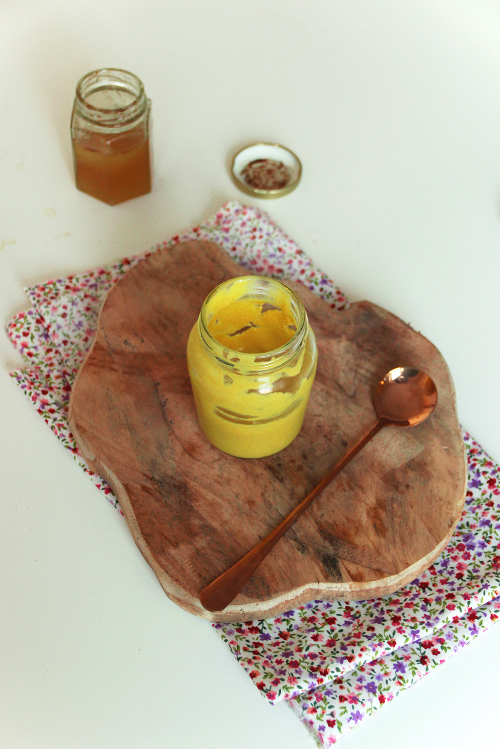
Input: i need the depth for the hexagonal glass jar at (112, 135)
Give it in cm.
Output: That's 66.0 centimetres.
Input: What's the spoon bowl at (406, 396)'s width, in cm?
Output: It measures about 3.7 centimetres.
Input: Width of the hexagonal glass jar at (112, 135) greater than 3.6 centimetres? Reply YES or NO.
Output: YES
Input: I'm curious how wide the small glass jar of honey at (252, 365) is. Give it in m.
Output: I'd estimate 0.068 metres.
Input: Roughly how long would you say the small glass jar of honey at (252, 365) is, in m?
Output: That's around 0.097 metres.
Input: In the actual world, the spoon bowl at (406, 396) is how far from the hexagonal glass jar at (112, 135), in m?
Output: That's roughly 0.252 metres.
